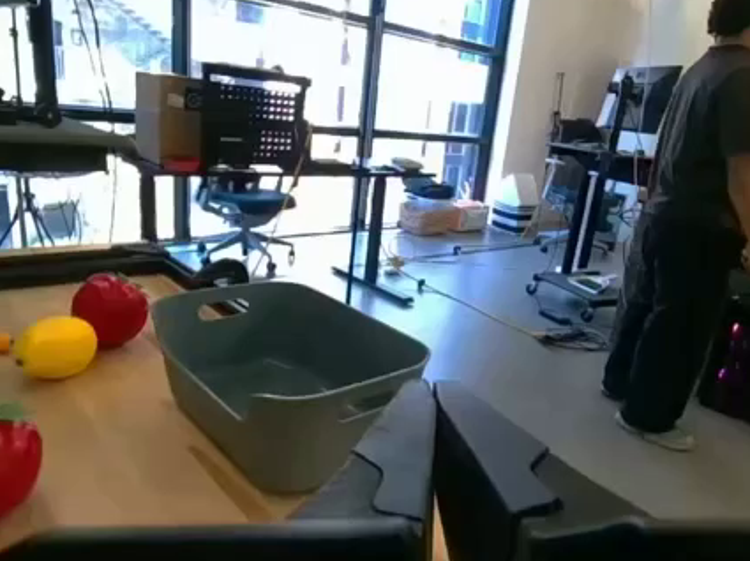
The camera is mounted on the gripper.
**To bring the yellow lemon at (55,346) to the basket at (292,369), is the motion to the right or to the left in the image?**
Right

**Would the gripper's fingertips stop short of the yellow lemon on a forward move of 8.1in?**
Yes

